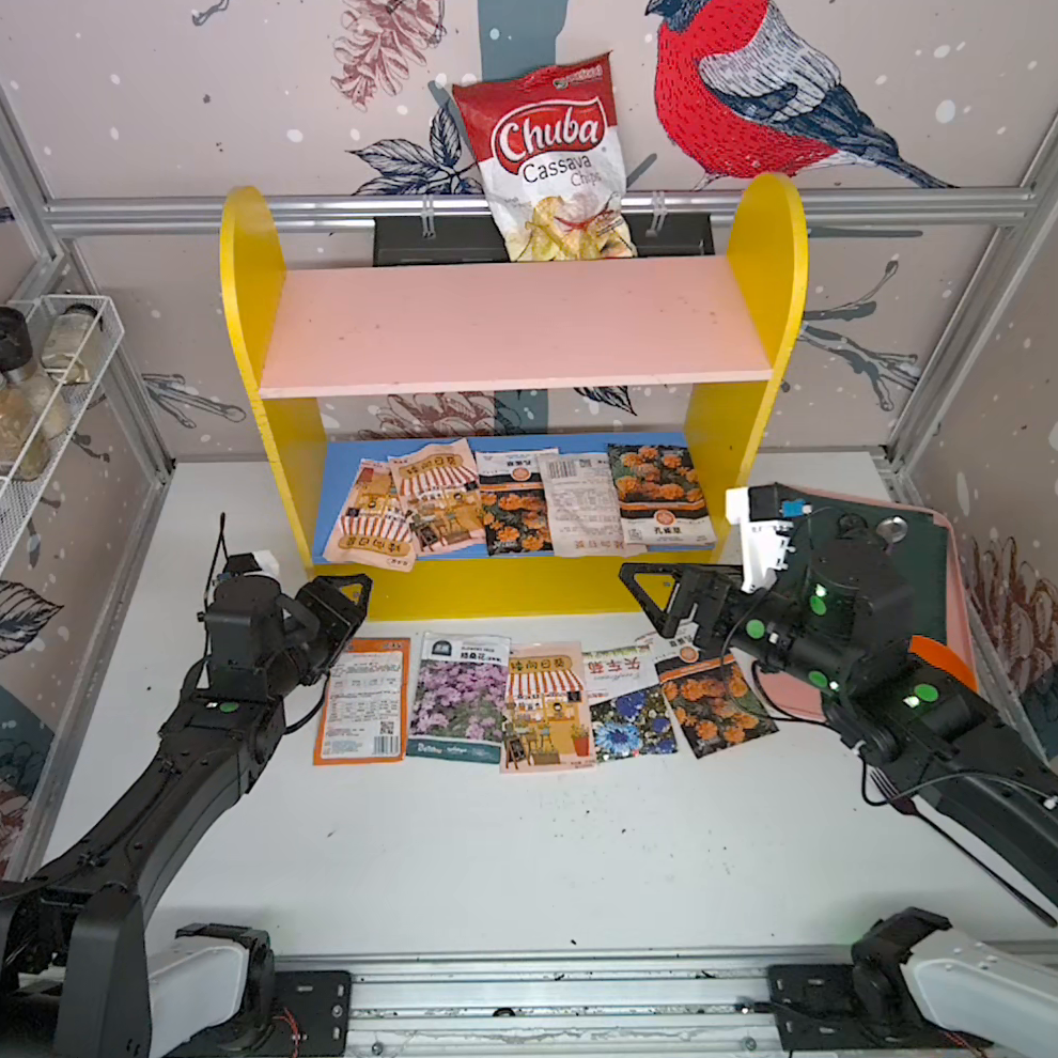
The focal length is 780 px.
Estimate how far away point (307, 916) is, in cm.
81.3
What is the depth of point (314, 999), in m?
0.749
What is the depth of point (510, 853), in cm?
85.3
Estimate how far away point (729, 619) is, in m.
0.653
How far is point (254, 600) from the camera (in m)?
0.667
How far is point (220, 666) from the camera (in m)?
0.662
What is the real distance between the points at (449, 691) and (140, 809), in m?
0.482
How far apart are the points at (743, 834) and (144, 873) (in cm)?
64.7
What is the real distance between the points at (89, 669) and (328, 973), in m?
0.543
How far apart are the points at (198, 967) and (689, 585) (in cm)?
47.5
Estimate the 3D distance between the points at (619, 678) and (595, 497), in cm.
23.0
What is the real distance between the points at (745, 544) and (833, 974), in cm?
45.9
